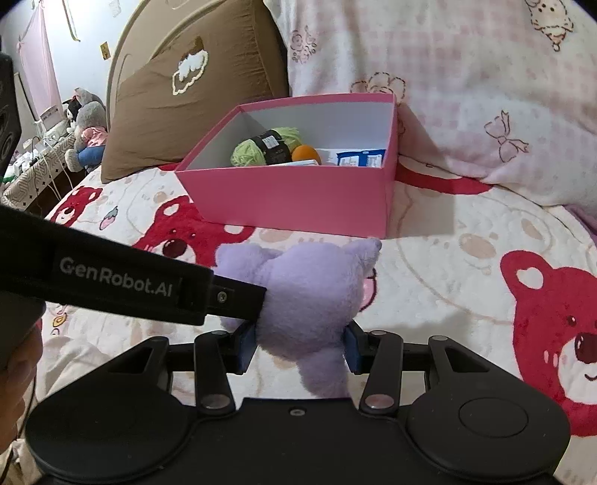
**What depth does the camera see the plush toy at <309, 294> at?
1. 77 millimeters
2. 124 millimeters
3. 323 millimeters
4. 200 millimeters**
2.

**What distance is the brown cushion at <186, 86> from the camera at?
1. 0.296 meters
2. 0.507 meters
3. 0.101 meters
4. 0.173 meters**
2.

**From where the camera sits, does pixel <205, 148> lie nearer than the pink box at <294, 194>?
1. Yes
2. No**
2.

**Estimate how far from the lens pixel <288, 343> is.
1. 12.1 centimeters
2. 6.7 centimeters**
1.

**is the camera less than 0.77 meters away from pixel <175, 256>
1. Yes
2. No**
1.

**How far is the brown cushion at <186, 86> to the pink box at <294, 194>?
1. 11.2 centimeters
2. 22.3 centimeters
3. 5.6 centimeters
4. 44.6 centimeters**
4.

